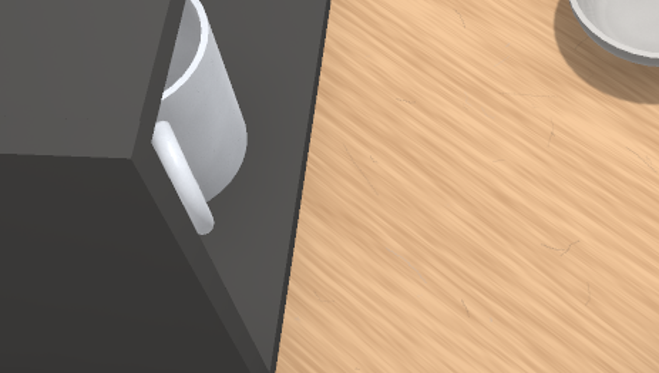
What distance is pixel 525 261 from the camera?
47.1cm

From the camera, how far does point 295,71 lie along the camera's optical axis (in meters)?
0.524

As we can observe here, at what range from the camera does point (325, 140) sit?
20.31 inches

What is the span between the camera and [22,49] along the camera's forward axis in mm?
294

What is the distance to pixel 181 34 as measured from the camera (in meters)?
0.486

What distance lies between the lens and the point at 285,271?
1.548 ft

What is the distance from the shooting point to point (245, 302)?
1.530 feet

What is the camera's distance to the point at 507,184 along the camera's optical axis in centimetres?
49.1

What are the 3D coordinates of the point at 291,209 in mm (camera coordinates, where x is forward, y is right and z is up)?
(486, -18, -11)

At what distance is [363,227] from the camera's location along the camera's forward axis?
0.490 metres
